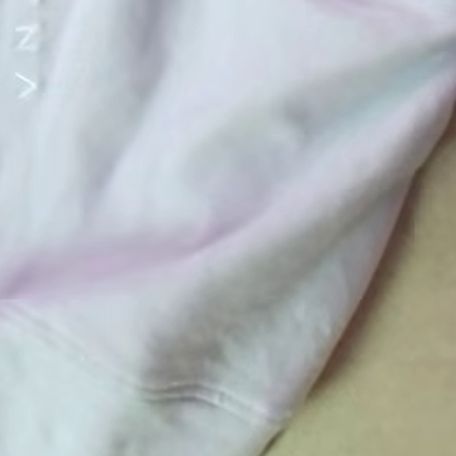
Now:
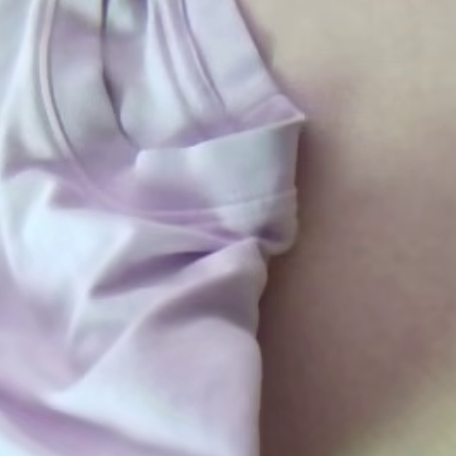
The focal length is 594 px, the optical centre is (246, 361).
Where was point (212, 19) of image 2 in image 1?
out of view
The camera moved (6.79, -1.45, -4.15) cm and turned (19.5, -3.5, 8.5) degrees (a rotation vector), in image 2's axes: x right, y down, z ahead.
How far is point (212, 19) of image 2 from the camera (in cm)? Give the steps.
Same point in image 1: out of view, so can't triangulate
Depth: about 17.8 cm
